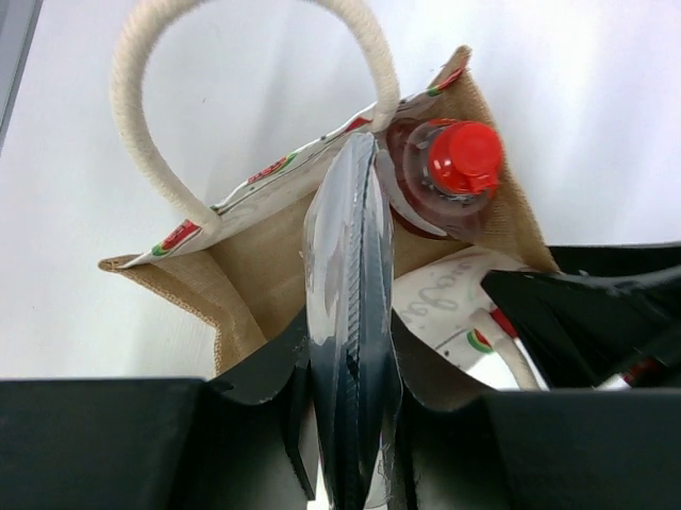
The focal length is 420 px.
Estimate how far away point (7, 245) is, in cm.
36.0
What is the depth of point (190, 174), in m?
0.362
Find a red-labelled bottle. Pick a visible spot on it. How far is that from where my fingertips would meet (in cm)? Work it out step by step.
Where the fingertips would meet: at (348, 309), depth ≈ 14.9 cm
Red-labelled bottle: at (448, 159), depth ≈ 16.4 cm
Ahead = object depth - fingertip depth = 16.4 - 14.9 = 1.5 cm
Right of the fingertips ≈ 4.0 cm
Down from the fingertips ≈ -5.7 cm
Distance = √(ahead² + right² + down²) = √(1.5² + 4.0² + (-5.7)²) = 7.1 cm
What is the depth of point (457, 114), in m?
0.224
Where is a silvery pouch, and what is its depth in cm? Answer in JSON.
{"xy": [348, 225], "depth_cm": 8.7}
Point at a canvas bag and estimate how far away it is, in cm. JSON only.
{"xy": [245, 259], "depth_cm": 35.9}
